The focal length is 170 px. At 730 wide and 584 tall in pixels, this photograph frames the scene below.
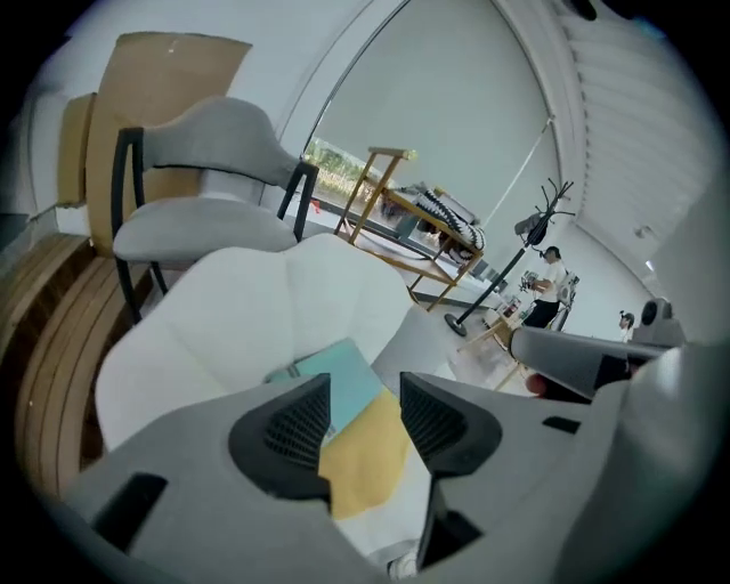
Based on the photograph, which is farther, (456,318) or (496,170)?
(456,318)

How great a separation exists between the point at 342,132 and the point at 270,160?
0.499 metres

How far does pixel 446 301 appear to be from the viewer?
1.937 m

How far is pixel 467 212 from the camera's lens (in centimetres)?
63.6

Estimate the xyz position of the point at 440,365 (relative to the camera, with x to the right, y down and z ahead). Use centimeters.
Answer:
(29.2, 28.6, 60.0)

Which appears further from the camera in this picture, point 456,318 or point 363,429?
point 456,318

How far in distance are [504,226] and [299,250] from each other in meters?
2.315

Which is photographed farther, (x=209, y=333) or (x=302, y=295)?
(x=302, y=295)

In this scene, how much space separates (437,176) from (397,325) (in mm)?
1119

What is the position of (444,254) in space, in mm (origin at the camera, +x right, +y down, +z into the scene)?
(867, -399, 1759)

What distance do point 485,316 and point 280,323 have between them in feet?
9.659

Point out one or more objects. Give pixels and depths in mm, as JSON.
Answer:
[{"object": "book", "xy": [342, 382], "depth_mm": 389}]

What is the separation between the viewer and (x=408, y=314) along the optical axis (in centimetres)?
61.9

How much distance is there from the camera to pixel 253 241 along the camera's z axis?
356 mm

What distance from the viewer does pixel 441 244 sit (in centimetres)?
114.2

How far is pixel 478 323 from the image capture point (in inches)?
82.02

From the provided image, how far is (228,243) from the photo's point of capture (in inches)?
11.90

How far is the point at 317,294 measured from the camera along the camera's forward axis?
0.420 metres
